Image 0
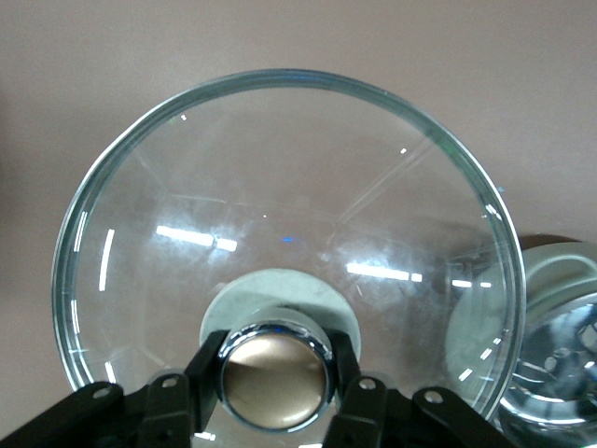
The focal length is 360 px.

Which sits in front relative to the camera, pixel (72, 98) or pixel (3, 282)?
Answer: pixel (72, 98)
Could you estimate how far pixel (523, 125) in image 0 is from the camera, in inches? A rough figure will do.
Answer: 16 in
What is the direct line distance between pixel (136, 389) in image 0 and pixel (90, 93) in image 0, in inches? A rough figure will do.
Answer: 15 in
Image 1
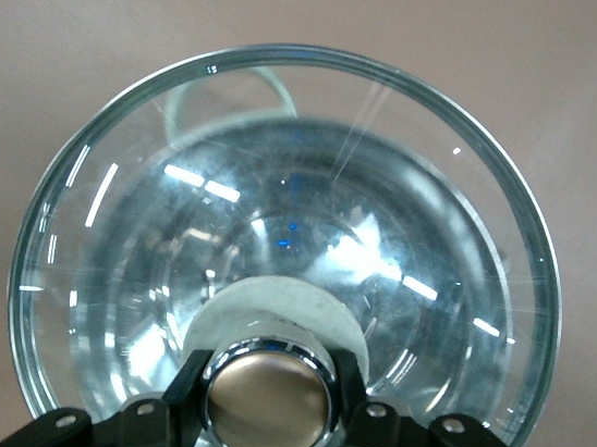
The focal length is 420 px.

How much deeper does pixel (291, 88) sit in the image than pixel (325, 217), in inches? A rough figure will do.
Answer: 3 in
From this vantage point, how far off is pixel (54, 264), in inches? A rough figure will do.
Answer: 7 in
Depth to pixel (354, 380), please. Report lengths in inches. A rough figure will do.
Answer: 5 in
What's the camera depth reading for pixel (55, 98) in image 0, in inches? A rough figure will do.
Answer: 18 in
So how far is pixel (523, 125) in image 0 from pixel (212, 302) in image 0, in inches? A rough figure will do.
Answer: 16 in
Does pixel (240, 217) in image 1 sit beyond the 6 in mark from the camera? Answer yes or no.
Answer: yes
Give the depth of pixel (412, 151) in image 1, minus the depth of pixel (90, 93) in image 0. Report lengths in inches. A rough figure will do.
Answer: -9 in
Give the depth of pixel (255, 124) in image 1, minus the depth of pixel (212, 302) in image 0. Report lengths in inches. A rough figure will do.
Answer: 2 in
